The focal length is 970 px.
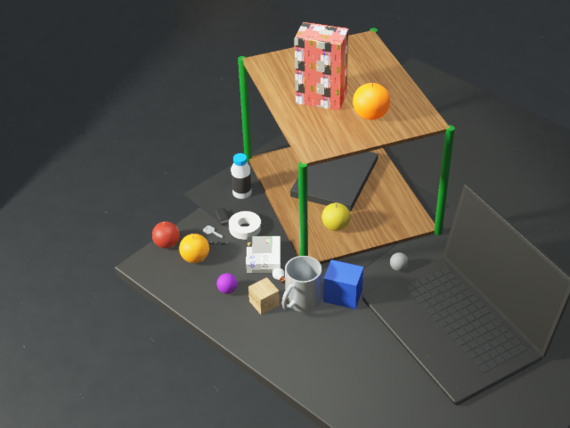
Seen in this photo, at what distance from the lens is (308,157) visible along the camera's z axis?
6.295 feet

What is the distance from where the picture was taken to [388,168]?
2.327m

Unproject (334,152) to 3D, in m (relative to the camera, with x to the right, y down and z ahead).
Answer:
(0.098, -0.121, 1.927)

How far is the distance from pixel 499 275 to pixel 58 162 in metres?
1.941

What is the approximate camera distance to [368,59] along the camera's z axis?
2.164 meters

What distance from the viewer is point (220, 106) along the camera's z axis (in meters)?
3.648

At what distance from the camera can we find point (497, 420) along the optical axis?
5.934 ft

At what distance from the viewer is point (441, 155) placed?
237.6 centimetres

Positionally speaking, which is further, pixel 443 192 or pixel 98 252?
pixel 98 252

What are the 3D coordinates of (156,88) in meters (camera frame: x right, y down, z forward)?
(-0.495, -0.482, 3.741)

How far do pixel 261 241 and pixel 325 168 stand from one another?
28.1 centimetres

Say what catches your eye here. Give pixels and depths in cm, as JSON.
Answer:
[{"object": "ball", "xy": [226, 283], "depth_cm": 202.8}, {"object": "block", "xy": [343, 284], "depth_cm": 197.7}]

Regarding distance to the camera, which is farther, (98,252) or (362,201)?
(98,252)

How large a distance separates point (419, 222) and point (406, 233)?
1.87 inches

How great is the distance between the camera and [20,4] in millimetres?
4225

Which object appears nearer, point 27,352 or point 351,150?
point 351,150

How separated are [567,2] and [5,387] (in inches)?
110.49

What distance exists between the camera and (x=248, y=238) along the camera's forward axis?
2.136 metres
